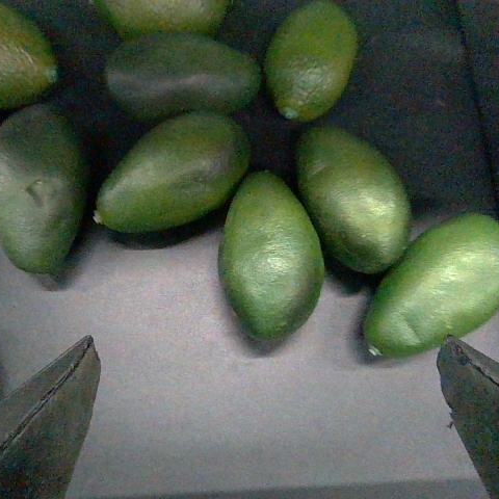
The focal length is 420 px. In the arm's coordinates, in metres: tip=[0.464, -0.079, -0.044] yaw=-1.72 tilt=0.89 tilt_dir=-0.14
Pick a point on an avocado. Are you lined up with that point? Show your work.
Avocado: at (271, 255)
Going straight down, the gripper lands at: (240, 383)
Gap right in the image ≈ 0.014 m
Gap up in the image ≈ 0.056 m
Image right, in the arm's axes = (cos(yaw), sin(yaw)) = (cos(-1.72), sin(-1.72)) = (-0.149, -0.989)
Image up, in the arm's axes = (-sin(yaw), cos(yaw)) = (0.989, -0.149)
Move = gap right × image right + gap up × image up = 0.014 × (-0.149, -0.989) + 0.056 × (0.989, -0.149) = (0.053, -0.022) m
Target = tip + move = (0.464, -0.079) + (0.053, -0.022) = (0.517, -0.101) m
Distance to move = √(0.053² + (-0.022)²) = 0.057 m
Lined up (within 0.02 m)? 0.057 ≥ 0.02, so no
